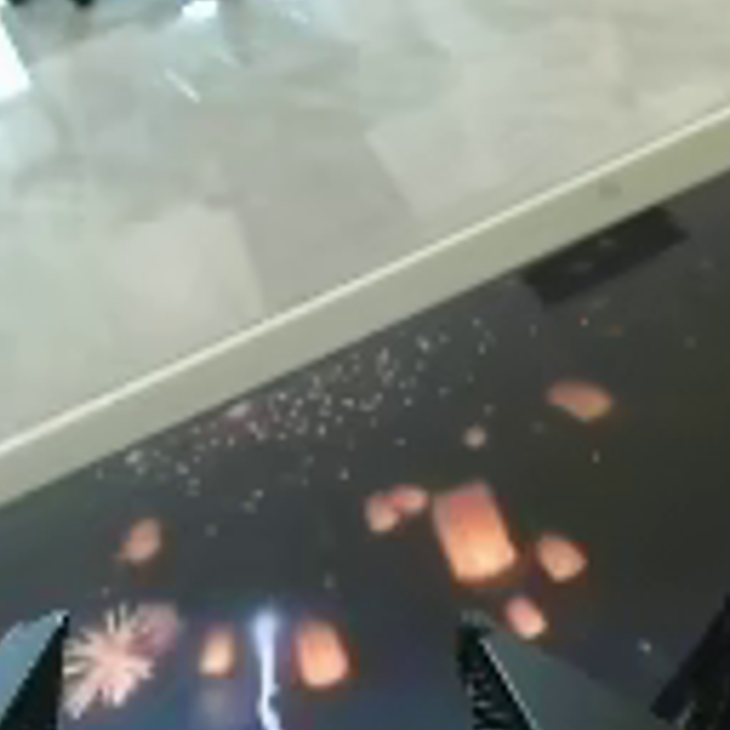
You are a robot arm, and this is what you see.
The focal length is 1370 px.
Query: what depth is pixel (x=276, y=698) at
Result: about 0.856m
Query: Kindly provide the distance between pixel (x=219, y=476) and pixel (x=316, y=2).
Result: about 2.662m
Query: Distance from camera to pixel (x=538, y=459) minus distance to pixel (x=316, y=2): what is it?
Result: about -2.551m
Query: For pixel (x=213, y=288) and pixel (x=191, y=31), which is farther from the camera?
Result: pixel (x=191, y=31)
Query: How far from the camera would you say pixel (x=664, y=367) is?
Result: about 0.973m
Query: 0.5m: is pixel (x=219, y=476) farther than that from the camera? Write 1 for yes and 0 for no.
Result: 1
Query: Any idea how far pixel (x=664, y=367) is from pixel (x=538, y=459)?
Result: about 0.112m
